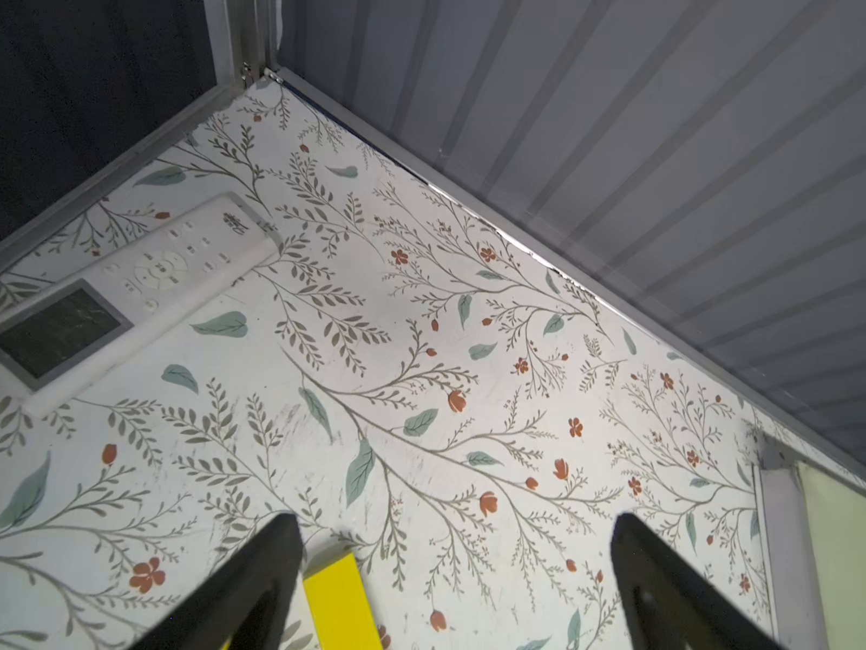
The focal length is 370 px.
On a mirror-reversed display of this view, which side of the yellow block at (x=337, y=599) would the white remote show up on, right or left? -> right
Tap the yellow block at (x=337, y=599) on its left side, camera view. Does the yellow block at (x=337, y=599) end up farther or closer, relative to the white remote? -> farther
